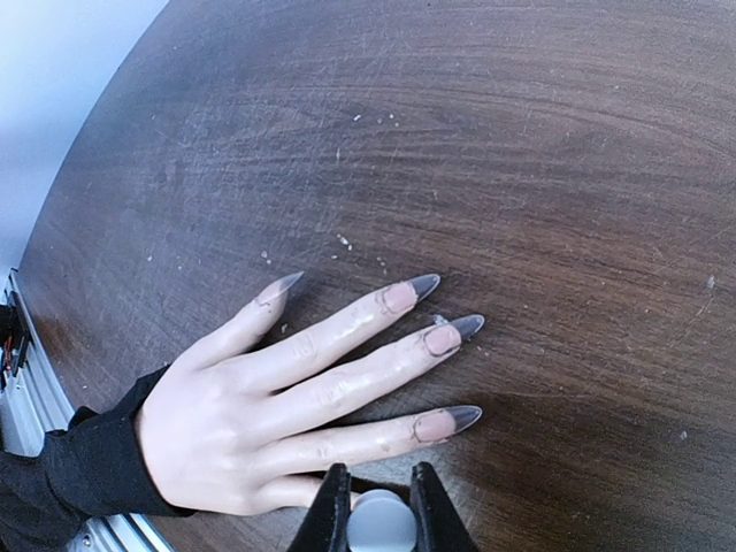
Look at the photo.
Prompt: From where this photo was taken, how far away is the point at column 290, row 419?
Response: The depth is 13.7 cm.

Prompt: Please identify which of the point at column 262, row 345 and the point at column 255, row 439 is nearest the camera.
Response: That would be the point at column 255, row 439.

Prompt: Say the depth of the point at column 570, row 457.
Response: The depth is 11.1 cm.

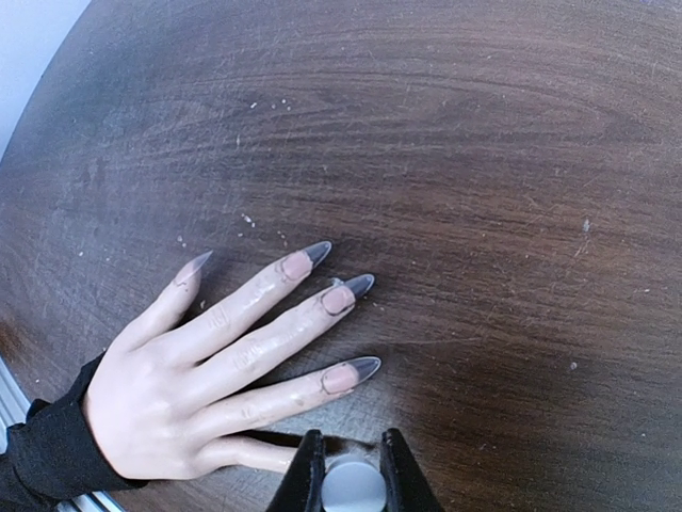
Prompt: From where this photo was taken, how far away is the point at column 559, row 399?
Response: The depth is 11.1 cm.

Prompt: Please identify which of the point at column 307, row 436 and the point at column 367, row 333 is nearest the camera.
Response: That would be the point at column 307, row 436.

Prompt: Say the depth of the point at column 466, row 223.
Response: The depth is 14.1 cm.

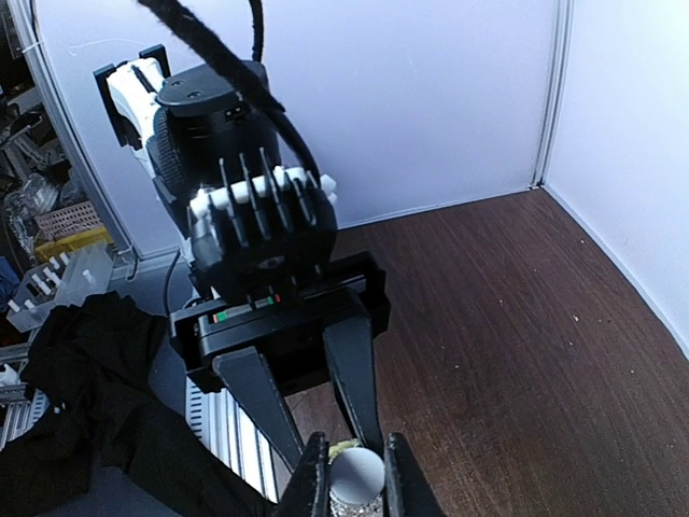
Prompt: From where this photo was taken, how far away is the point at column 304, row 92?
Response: The depth is 61.0 cm.

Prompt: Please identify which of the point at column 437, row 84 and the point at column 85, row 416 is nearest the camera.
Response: That would be the point at column 85, row 416.

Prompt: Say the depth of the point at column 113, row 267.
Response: The depth is 72.9 cm.

